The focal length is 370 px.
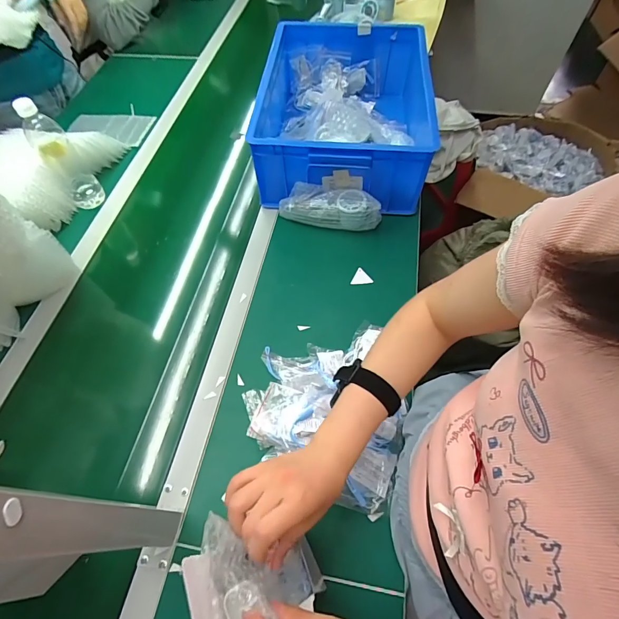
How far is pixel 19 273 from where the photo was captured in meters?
0.610

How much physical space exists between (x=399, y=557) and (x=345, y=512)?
3.25 inches

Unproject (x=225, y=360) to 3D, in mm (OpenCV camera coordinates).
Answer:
(-140, 85, 610)

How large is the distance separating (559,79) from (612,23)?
0.298 metres

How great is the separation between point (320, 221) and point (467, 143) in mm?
652

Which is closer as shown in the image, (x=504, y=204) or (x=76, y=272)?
(x=76, y=272)

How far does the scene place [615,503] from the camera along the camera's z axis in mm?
171

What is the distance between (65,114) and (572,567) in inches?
53.34

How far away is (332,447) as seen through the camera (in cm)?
35.4

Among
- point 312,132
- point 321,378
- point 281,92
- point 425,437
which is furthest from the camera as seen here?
point 281,92

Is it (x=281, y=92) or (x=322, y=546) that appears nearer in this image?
(x=322, y=546)

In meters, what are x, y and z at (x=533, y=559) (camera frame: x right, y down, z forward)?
(0.125, 0.140, 0.204)

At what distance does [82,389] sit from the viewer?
81.6 cm

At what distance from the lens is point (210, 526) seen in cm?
29.9

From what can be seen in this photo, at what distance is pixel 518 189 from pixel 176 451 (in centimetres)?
134.7

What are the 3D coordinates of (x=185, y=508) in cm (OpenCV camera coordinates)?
(-17.0, 27.2, 50.0)

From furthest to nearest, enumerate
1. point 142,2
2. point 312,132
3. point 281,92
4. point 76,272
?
point 142,2 → point 281,92 → point 312,132 → point 76,272

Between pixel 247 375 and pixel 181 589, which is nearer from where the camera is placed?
pixel 181 589

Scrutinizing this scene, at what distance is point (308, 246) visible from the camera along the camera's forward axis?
712 millimetres

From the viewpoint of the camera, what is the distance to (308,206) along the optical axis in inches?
28.53

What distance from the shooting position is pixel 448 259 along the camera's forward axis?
1.069m

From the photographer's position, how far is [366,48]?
867 millimetres

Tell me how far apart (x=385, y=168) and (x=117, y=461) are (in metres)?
0.899
